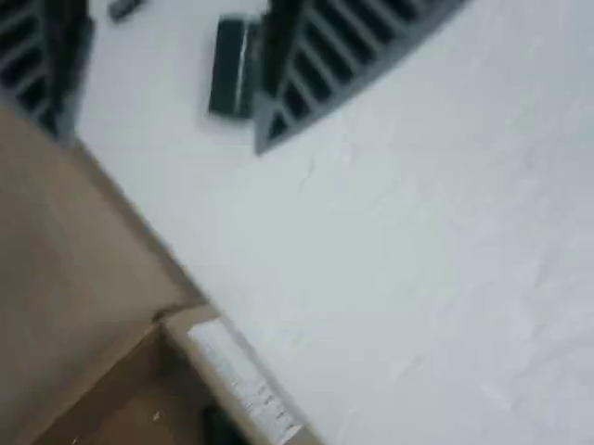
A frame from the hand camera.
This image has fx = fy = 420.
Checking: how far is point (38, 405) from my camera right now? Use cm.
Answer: 26.5 centimeters.
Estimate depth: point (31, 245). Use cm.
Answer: 28.0 centimeters.
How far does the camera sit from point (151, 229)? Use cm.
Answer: 29.7 centimeters.
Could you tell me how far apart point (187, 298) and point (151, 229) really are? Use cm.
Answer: 5.5 centimeters.
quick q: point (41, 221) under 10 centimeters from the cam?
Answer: No.
